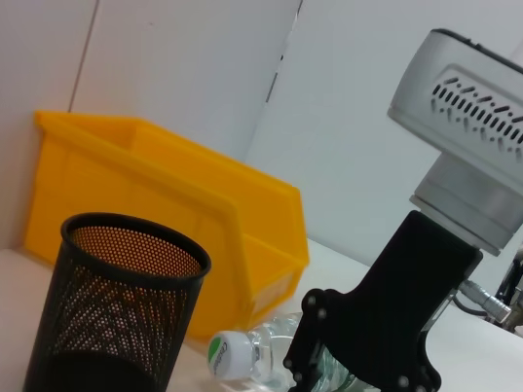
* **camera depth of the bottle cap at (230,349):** 37 centimeters
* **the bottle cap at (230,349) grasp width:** 3 centimeters
